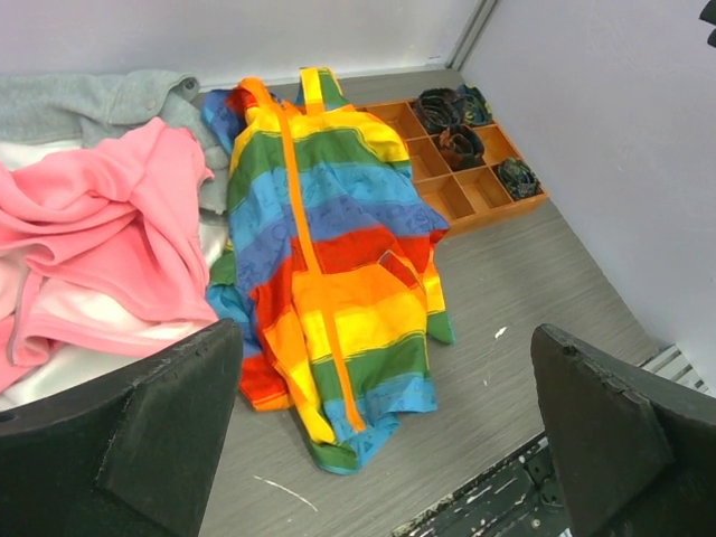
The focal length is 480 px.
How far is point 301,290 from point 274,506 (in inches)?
9.75

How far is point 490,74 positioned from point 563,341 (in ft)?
3.303

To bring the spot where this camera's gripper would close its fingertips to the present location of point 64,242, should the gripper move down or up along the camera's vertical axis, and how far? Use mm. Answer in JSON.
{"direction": "up", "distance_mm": 44}

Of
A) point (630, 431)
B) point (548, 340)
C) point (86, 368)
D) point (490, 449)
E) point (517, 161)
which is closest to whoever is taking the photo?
point (630, 431)

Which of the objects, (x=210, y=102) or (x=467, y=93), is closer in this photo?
(x=210, y=102)

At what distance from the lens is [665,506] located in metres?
0.072

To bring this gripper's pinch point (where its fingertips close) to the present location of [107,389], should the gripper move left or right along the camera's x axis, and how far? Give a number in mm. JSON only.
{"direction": "left", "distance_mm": 55}

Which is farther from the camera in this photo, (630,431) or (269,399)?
(269,399)

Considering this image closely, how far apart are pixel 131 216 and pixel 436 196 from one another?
470mm

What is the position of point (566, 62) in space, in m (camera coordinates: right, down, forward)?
(0.376, -0.372, 0.842)

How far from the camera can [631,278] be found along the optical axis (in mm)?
850

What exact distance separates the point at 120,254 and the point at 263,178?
0.625 ft

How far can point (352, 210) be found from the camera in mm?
671

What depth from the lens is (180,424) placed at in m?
0.107

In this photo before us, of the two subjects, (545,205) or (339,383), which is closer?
(339,383)

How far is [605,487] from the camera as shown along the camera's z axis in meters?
0.092

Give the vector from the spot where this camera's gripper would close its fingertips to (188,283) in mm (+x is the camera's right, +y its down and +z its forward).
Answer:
(-184, -3, 368)

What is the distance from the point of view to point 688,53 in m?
0.671

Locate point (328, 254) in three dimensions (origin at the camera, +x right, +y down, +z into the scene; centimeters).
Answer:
(-3.9, -1.9, 65.9)

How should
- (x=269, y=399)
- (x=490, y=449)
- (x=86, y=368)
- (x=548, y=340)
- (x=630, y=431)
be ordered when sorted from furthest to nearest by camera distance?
(x=490, y=449), (x=269, y=399), (x=86, y=368), (x=548, y=340), (x=630, y=431)

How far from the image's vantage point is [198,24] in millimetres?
724

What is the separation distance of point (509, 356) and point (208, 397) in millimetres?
653

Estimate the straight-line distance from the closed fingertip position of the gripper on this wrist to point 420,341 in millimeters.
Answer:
457

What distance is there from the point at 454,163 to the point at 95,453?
2.598 feet

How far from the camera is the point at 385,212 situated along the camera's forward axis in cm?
68.0

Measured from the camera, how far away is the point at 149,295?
52.1 centimetres

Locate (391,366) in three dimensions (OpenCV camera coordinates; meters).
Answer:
(0.041, 0.120, 0.589)
